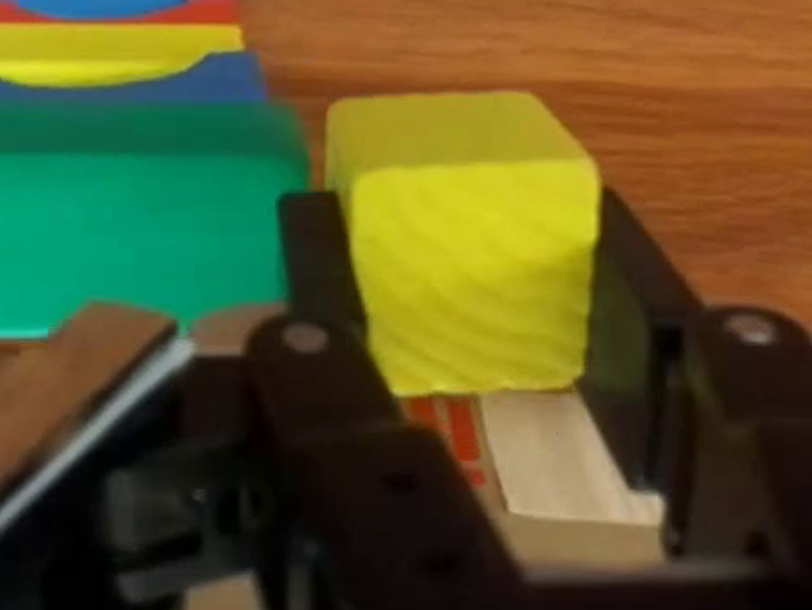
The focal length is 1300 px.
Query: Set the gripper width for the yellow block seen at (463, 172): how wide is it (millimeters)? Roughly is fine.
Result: 29 mm
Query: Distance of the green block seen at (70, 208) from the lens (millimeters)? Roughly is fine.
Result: 189 mm
